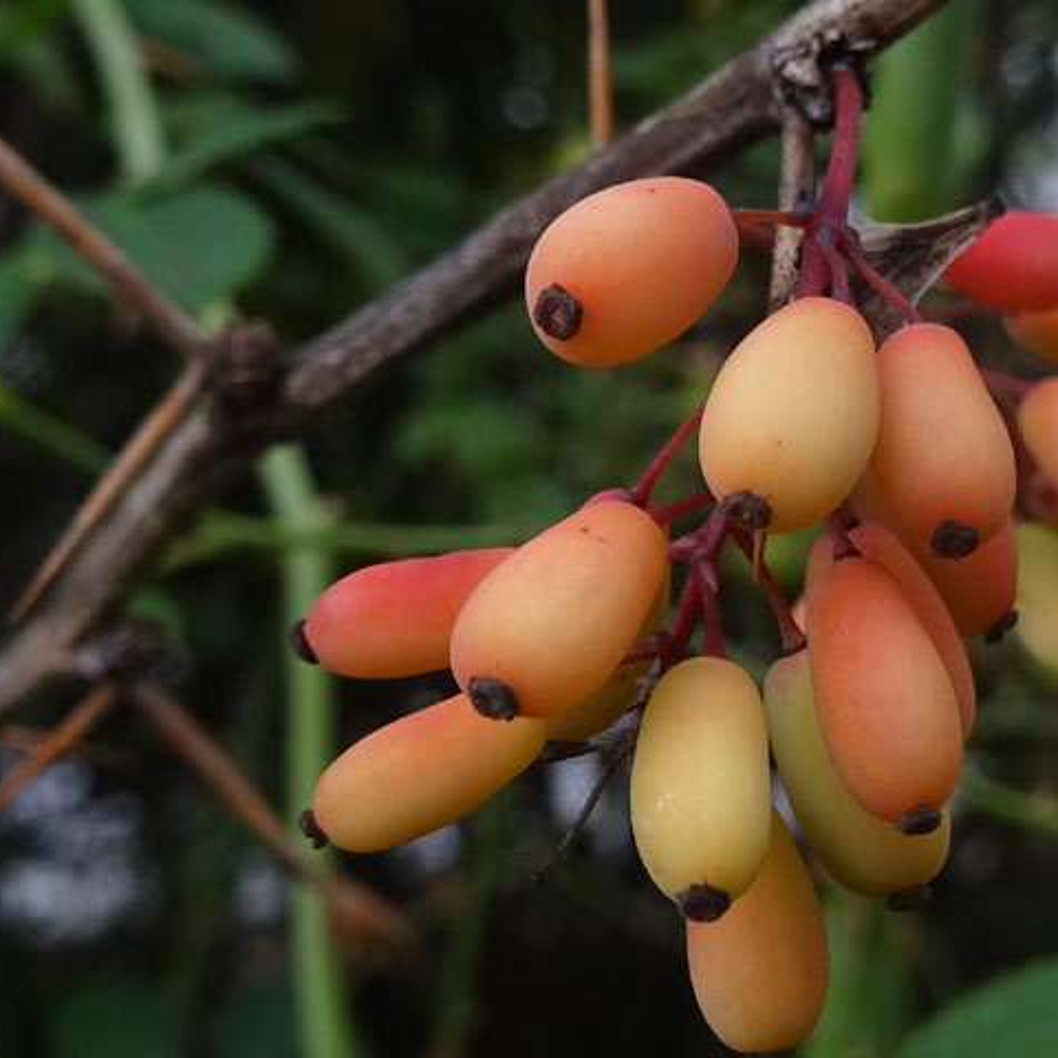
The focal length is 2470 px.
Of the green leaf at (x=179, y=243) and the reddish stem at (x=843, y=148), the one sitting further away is the green leaf.
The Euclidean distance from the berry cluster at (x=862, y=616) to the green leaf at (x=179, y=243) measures 7.9 centimeters.
